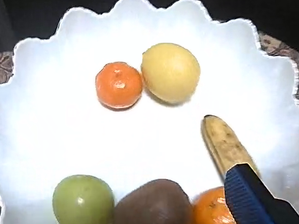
further back: the kiwi at (151,216) or the tangerine at (118,85) = The tangerine
estimated width of the yellow round fruit at (170,72) = 6 centimeters
the tangerine at (118,85) breadth = 5 centimeters
